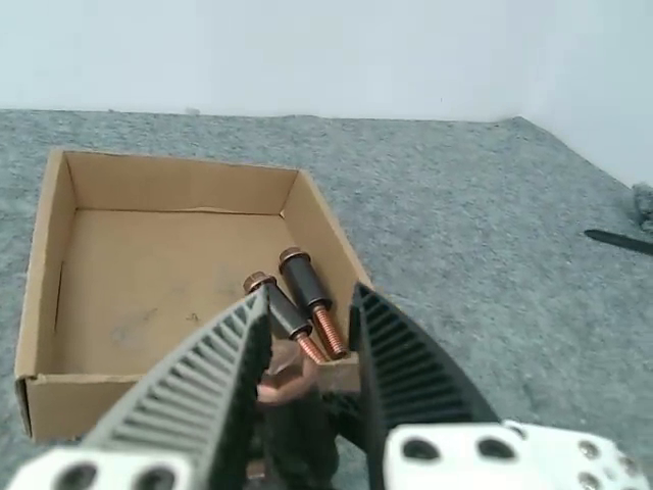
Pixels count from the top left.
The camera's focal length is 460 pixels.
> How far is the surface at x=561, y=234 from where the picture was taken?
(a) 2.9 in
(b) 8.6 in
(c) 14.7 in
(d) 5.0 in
(c)
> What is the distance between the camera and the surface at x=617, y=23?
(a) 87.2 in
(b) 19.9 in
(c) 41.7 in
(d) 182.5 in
(b)
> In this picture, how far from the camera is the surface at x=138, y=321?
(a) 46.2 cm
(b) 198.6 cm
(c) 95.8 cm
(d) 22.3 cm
(d)
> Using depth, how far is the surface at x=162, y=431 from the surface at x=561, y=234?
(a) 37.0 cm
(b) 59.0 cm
(a)
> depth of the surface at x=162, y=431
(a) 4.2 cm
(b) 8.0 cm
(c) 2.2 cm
(b)
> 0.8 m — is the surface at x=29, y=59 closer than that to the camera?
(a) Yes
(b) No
(a)
